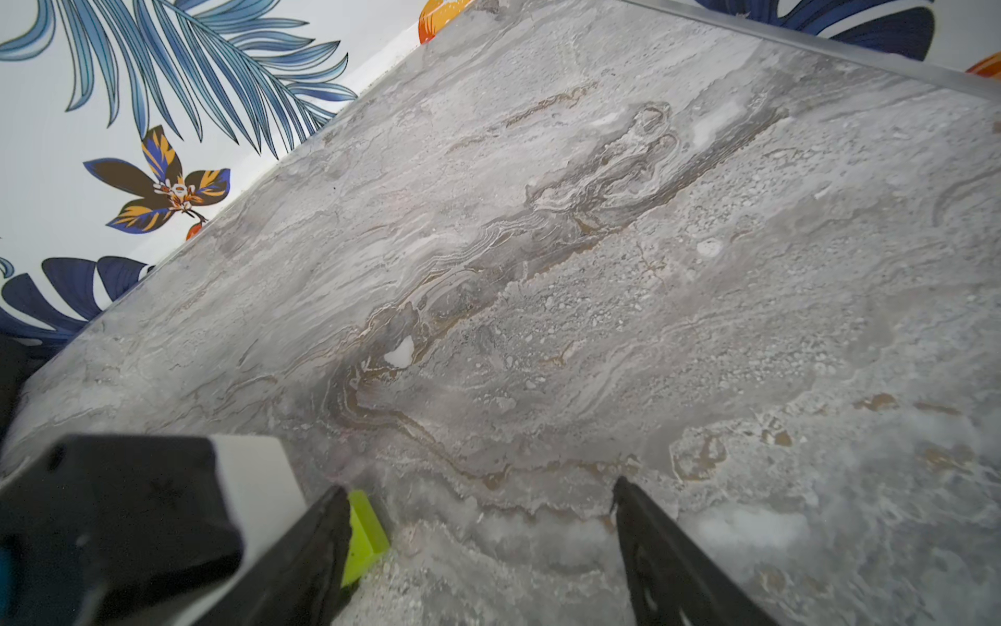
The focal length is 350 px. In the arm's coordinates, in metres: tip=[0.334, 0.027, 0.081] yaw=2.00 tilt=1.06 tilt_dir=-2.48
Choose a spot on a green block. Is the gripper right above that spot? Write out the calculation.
Green block: at (370, 542)
Spot straight below the gripper: (551, 518)
Offset right in the picture ≈ -0.083 m
Offset up in the picture ≈ -0.008 m
Picture right, in the arm's axes = (cos(yaw), sin(yaw)) = (cos(2.00), sin(2.00)) = (-0.416, 0.909)
Picture up, in the arm's axes = (-sin(yaw), cos(yaw)) = (-0.909, -0.416)
Move = offset right × picture right + offset up × picture up = -0.083 × (-0.416, 0.909) + (-0.008) × (-0.909, -0.416) = (0.042, -0.072) m
Goal = tip + move = (0.334, 0.027) + (0.042, -0.072) = (0.376, -0.045) m
Length of the move = √(0.042² + (-0.072)²) = 0.083 m
Lined up (within 0.02 m)? 0.083 ≥ 0.02, so no
